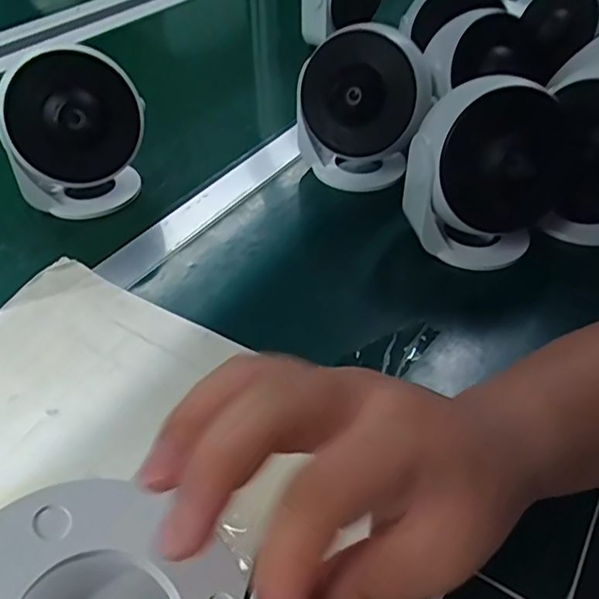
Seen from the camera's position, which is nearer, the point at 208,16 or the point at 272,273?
the point at 272,273

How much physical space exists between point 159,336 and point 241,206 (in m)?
0.179

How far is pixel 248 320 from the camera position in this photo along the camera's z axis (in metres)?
0.428

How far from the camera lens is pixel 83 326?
0.423 m

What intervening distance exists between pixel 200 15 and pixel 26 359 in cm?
117.2

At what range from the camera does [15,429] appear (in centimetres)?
36.1

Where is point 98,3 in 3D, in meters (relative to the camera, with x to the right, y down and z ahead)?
(-0.423, -0.623, 1.244)

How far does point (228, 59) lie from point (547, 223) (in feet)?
3.531

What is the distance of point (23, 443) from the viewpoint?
1.157 ft

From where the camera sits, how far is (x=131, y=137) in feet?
1.691

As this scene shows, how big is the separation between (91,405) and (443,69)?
1.365ft

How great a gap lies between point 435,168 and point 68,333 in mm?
288

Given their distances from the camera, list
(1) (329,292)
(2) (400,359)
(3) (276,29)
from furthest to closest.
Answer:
(3) (276,29)
(1) (329,292)
(2) (400,359)

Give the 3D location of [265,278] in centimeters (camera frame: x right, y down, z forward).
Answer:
(-2.6, -1.6, 46.1)

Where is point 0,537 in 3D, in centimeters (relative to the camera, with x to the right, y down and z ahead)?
(-8.4, 6.7, 16.6)

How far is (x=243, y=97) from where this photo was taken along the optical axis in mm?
1434

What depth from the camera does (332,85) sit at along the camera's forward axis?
518mm

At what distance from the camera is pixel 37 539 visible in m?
0.171

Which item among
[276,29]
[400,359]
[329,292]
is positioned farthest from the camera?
[276,29]

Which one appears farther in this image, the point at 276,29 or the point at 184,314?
the point at 276,29

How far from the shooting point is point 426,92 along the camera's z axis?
1.735 feet

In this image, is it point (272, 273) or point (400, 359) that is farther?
point (272, 273)

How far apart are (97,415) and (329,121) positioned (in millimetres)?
322
